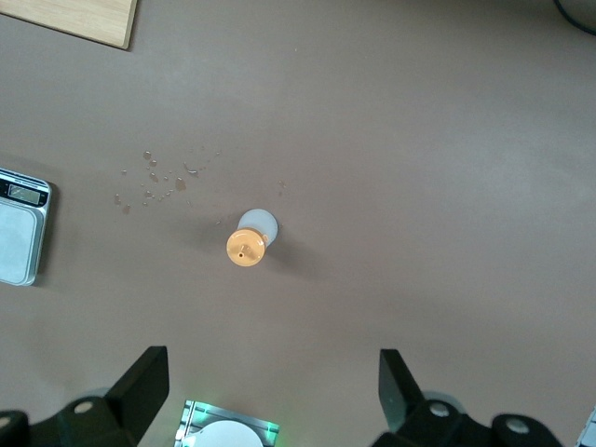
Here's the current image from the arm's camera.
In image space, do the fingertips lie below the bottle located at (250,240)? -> Yes.
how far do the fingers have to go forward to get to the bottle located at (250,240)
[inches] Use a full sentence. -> The remaining forward travel before the fingers are even with the bottle located at (250,240) is 13.2 in.
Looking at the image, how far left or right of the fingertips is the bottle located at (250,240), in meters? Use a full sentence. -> For the fingers to line up with the bottle located at (250,240), the hand should shift 0.055 m left.
